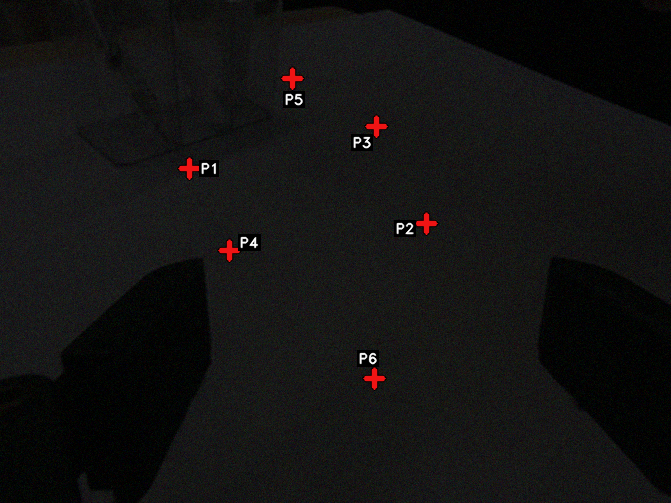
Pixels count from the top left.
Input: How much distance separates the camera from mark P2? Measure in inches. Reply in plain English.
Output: Maybe 11.1 inches.
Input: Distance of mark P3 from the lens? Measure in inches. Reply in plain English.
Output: Close to 14.4 inches.
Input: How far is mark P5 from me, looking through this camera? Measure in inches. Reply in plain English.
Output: 16.1 inches, roughly.
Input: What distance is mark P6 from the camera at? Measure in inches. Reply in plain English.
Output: The camera is 7.7 inches from mark P6.
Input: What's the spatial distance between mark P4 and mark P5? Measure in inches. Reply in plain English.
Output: Roughly 9.1 inches in a straight line.
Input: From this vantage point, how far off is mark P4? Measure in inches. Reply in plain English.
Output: Around 9.4 inches.
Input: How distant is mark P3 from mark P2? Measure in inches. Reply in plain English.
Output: Roughly 4.7 inches in a straight line.
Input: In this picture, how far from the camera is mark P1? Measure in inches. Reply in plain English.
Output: Maybe 11.3 inches.
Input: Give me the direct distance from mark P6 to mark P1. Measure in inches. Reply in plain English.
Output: ~7.0 inches
